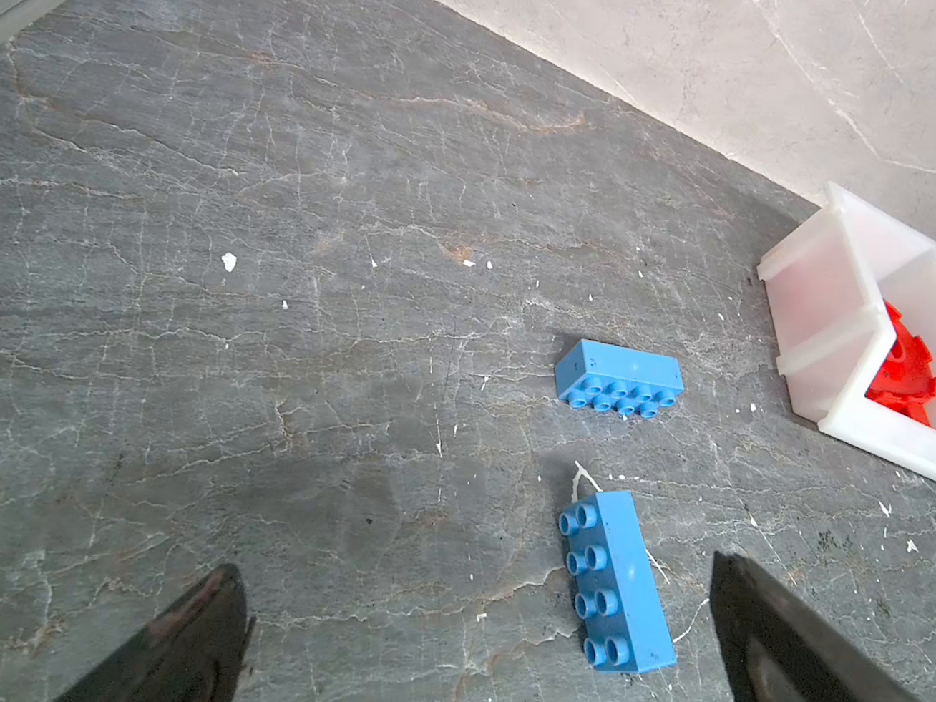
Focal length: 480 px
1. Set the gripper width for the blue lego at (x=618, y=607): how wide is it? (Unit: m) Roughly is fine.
It measures about 0.03 m.
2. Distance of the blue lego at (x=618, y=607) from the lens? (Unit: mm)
196 mm.
